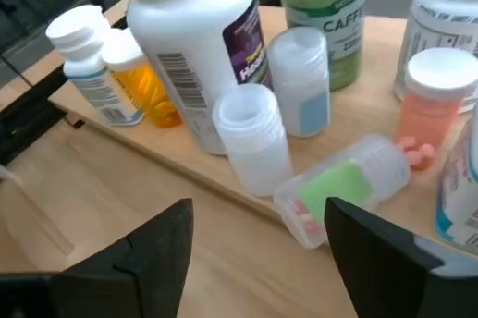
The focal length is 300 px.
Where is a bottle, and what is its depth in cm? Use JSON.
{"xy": [197, 31], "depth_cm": 12.8}
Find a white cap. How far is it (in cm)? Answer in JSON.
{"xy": [444, 71], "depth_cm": 12.0}
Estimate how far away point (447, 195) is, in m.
0.13
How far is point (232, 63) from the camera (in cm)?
14.3
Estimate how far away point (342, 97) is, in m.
0.20
